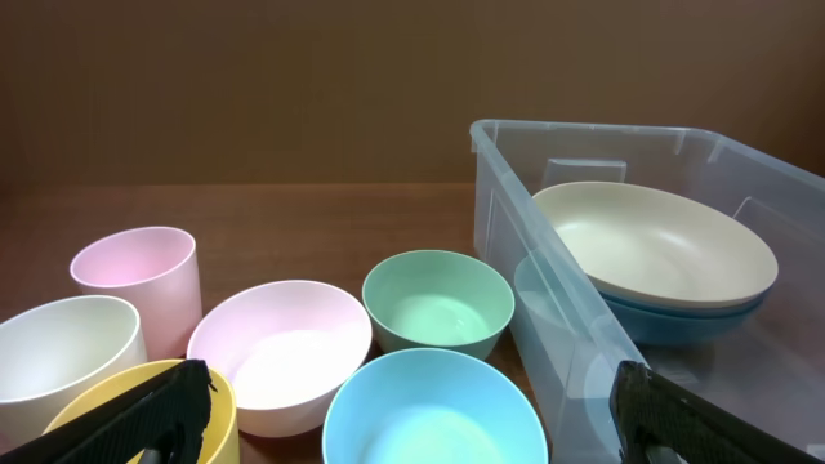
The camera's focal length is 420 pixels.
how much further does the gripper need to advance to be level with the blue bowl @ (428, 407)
12.8 cm
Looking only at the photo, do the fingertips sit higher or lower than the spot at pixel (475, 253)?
lower
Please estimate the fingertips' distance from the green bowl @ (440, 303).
29.0 cm
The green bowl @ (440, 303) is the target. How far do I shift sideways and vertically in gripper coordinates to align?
right by 2.4 cm, down by 15.4 cm
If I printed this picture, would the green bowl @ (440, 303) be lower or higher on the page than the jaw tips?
higher
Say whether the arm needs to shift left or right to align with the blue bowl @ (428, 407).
right
